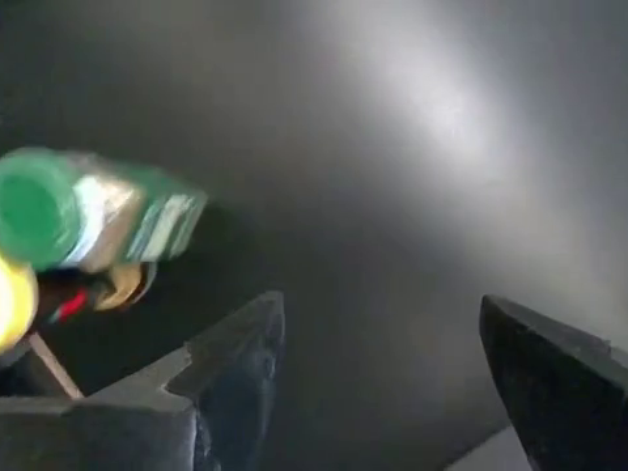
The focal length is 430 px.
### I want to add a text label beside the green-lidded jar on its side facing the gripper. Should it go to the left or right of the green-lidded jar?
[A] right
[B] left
A

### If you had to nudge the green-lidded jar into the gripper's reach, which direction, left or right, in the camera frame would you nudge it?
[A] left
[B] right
B

